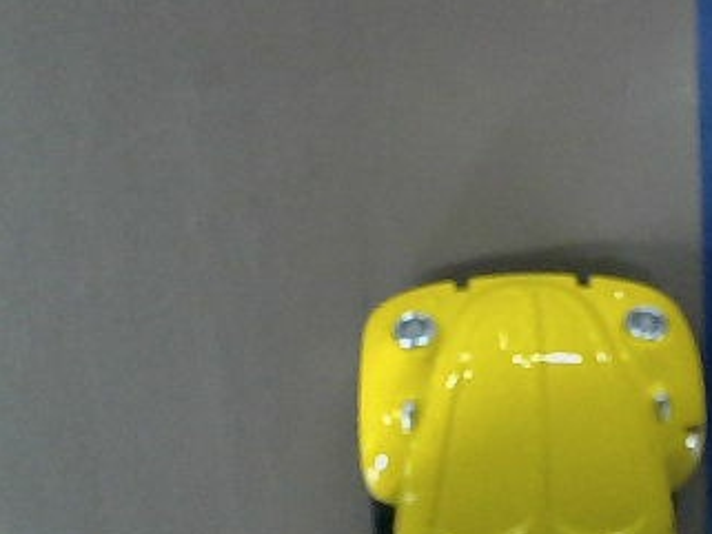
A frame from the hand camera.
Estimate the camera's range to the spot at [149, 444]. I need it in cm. Close to 16.5cm.
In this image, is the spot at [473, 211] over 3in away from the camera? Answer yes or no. yes
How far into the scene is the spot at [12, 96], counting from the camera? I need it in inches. Around 6.0in.
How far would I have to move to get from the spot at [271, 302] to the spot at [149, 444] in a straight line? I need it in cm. About 3.0cm, straight-line.
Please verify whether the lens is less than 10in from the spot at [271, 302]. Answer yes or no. yes
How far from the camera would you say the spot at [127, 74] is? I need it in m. About 0.151m.
